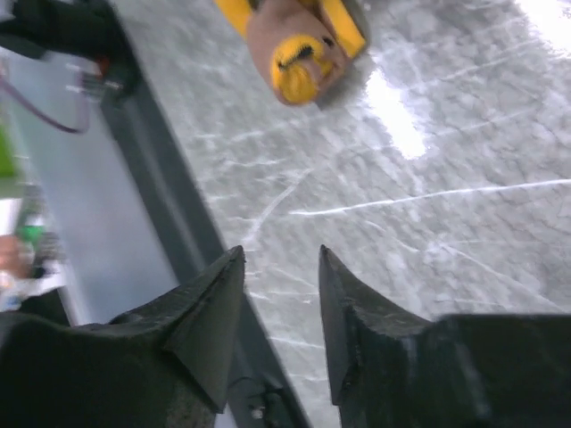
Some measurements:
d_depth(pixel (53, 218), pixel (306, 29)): 0.49 meters.
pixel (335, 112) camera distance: 0.28 meters.
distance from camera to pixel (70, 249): 0.70 meters.
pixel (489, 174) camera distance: 0.22 meters.
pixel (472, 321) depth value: 0.03 meters.
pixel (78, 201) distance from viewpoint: 0.63 meters.
